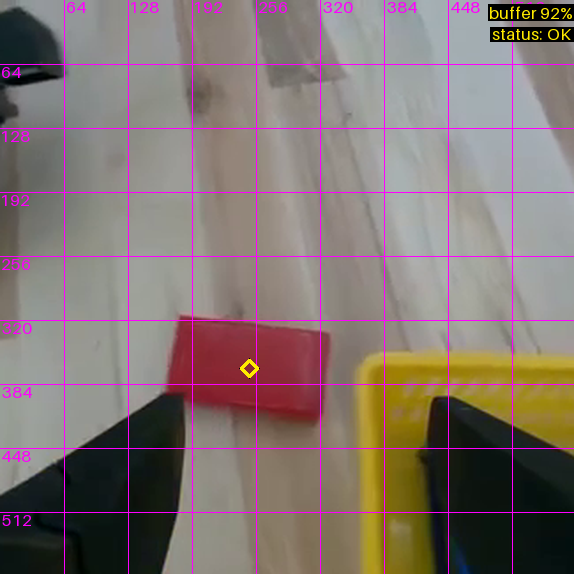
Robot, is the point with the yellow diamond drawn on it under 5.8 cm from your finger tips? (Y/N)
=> N
